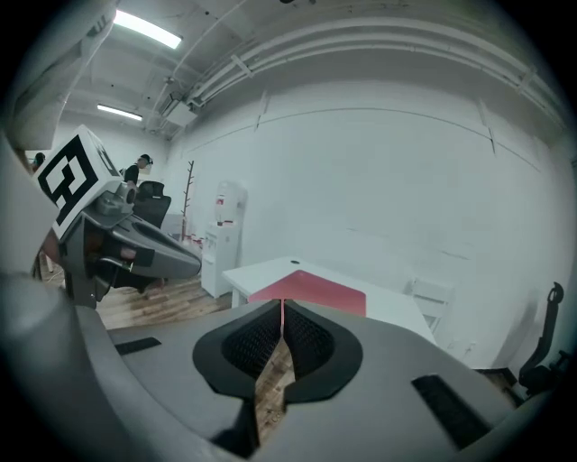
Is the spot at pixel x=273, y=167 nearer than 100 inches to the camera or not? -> Yes.
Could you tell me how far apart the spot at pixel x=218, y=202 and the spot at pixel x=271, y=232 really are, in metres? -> 0.645 metres.
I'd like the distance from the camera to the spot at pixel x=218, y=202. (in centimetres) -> 131.4 centimetres.
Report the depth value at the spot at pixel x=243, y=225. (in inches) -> 57.8 inches.
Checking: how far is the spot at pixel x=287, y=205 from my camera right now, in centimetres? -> 120.8 centimetres.
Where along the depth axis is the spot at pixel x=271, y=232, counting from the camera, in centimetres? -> 129.0 centimetres.
